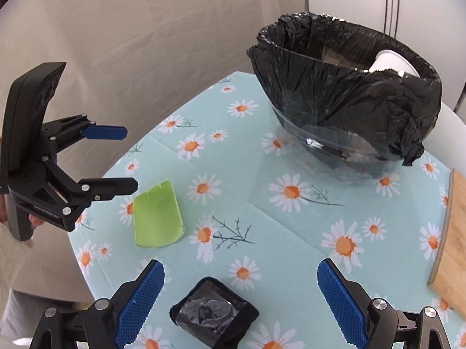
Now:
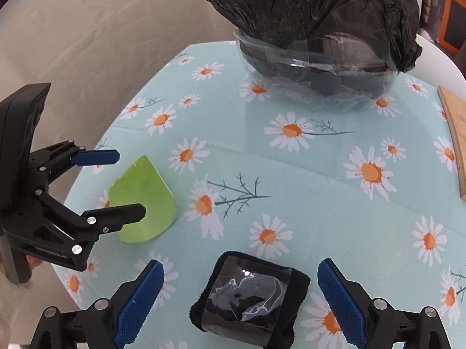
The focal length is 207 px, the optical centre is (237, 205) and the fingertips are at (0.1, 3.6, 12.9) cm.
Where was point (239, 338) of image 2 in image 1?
[197, 337]
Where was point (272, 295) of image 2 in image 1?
[224, 316]
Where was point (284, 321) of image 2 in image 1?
[228, 335]
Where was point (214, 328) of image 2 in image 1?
[183, 325]
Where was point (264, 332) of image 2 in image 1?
[213, 337]
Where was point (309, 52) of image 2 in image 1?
[317, 137]
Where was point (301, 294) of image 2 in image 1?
[247, 322]
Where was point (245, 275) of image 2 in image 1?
[214, 297]
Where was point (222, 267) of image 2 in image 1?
[200, 287]
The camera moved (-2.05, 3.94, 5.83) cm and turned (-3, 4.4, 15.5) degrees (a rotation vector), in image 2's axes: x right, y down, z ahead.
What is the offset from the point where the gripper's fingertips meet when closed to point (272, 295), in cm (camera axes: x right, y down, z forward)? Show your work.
Same point in image 1: (224, 316)
Lens distortion: large, but it has little effect on this depth
Corrected for the turn = (224, 316) rotated by (3, -4.4, -15.5) degrees = (237, 304)
Disparity in x = 237 − 272 = -35 px
Pixels from centre = 237 − 237 = 0 px
Depth = (focal length × move right − pixels from centre × move ahead) / disparity = (207 × (-2.05) − 0 × 5.83) / (-35) = (-424.35 − 0) / (-35) = -424.35 / (-35) = 12.1 cm
Right of the camera ≈ 2.2 cm
Down from the camera ≈ 5.7 cm
From the fingertips = (right, down, depth) − fingertips = (2.2, 5.7, 12.1) − (0.1, 3.6, 12.9) = (2.1, 2.1, -0.8) cm
Between the fingers? maybe
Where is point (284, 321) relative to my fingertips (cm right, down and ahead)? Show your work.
Same point in image 1: (228, 335)
Lens distortion: large, but it has little effect on this depth
Corrected for the turn = (228, 335) rotated by (3, -4.4, -15.5) degrees = (245, 320)
Disparity in x = 245 − 284 = -39 px
Pixels from centre = 245 − 237 = 8 px
Depth = (focal length × move right − pixels from centre × move ahead) / disparity = (207 × (-2.05) − 8 × 5.83) / (-39) = (-424.35 − 46.64) / (-39) = -470.99 / (-39) = 12.1 cm
Right of the camera ≈ 3.1 cm
Down from the camera ≈ 7.8 cm
From the fingertips = (right, down, depth) − fingertips = (3.1, 7.8, 12.1) − (0.1, 3.6, 12.9) = (3.0, 4.2, -0.8) cm
Between the fingers? no
